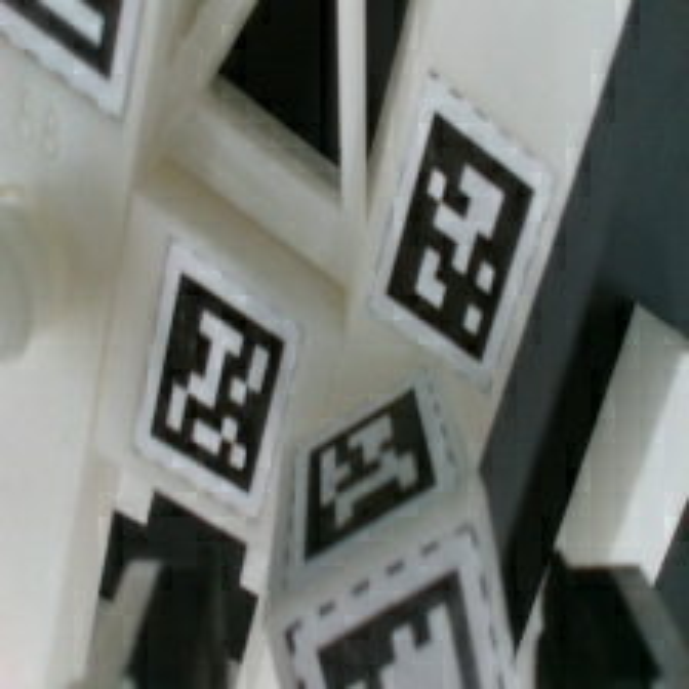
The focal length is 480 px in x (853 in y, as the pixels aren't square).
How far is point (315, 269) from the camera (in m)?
0.102
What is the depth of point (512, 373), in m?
0.201
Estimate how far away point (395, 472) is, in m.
0.078
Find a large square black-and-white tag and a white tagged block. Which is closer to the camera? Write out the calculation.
Large square black-and-white tag: at (223, 361), depth ≈ 9.7 cm
White tagged block: at (392, 576), depth ≈ 6.8 cm
Depths: 6.8 < 9.7
Closer to the camera: white tagged block
